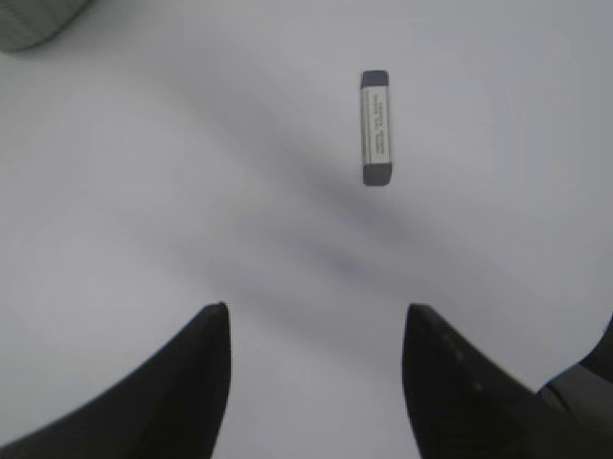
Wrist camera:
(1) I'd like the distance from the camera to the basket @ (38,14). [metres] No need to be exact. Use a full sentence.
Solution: The picture puts the basket @ (38,14) at a depth of 0.23 m.
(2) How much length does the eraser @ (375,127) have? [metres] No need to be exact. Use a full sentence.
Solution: The estimate for the length of the eraser @ (375,127) is 0.07 m.
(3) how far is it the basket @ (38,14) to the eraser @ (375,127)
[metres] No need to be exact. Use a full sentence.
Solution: The straight-line distance between the basket @ (38,14) and the eraser @ (375,127) is 0.18 m.
